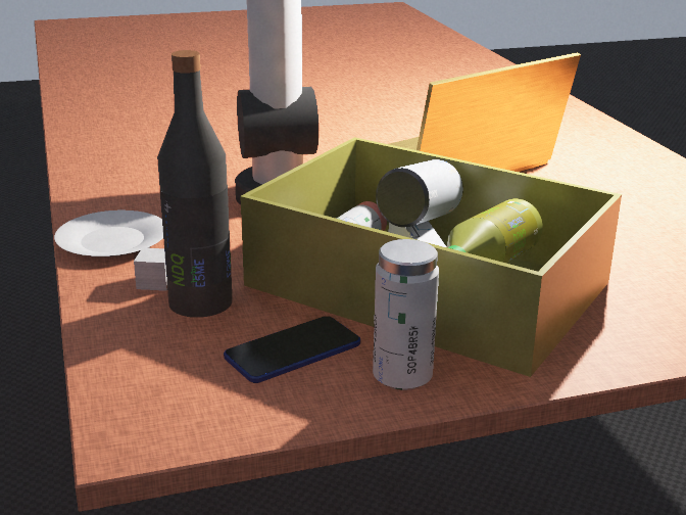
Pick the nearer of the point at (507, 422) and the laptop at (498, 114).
The nearer one is the point at (507, 422).
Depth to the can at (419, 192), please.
It's about 1.2 metres away.
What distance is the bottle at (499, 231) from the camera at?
1.1 metres or so.
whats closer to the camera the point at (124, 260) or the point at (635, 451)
The point at (124, 260), it seems.
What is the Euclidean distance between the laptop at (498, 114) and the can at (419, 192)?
approx 0.3 metres
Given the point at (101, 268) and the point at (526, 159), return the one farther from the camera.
The point at (526, 159) is the farther one.
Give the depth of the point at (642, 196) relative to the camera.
Around 1.5 metres.
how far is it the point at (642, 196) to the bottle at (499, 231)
My estimate is 0.5 metres.
